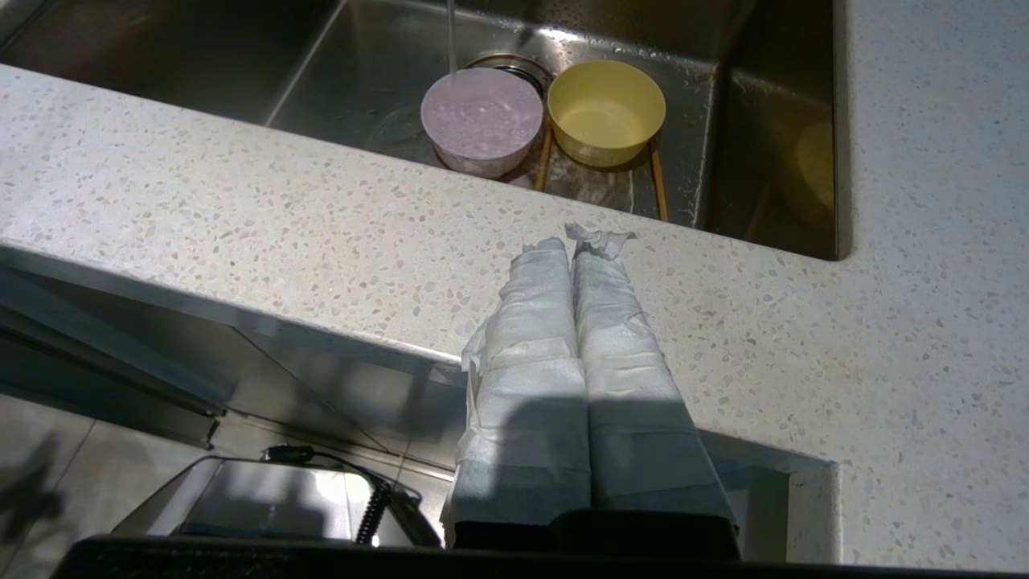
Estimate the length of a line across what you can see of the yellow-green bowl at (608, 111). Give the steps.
Actual size ~ 11.9 cm
Edge pixels: (594, 60), (623, 165)
Size in pixels = sqrt((623 - 594)**2 + (165 - 60)**2) = 109 px
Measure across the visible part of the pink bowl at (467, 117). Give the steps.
Actual size ~ 12.2 cm
Edge pixels: (420, 106), (538, 135)
Size in pixels = sqrt((538 - 420)**2 + (135 - 106)**2) = 122 px
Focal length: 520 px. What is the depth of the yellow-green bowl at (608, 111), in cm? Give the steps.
Distance = focal length * actual size / size in pixels = 520 * 11.9 / 109 = 56.8 cm
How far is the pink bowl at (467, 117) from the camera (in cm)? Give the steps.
Distance = focal length * actual size / size in pixels = 520 * 12.2 / 122 = 52.0 cm
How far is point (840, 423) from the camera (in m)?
0.211
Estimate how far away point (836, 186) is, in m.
0.281
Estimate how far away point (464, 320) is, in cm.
23.3
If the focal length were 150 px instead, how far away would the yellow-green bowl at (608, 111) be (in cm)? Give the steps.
Distance = focal length * actual size / size in pixels = 150 * 11.9 / 109 = 16.4 cm
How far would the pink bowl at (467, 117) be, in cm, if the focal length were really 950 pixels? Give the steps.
Distance = focal length * actual size / size in pixels = 950 * 12.2 / 122 = 95.0 cm
